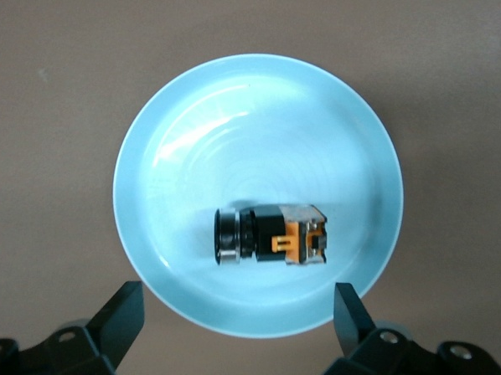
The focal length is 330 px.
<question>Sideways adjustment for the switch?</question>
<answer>right: 0.7 in</answer>
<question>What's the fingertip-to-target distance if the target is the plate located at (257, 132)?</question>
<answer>4.1 in</answer>
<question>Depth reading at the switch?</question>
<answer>7.5 in</answer>
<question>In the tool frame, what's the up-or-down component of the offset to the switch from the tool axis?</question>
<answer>up: 1.0 in</answer>
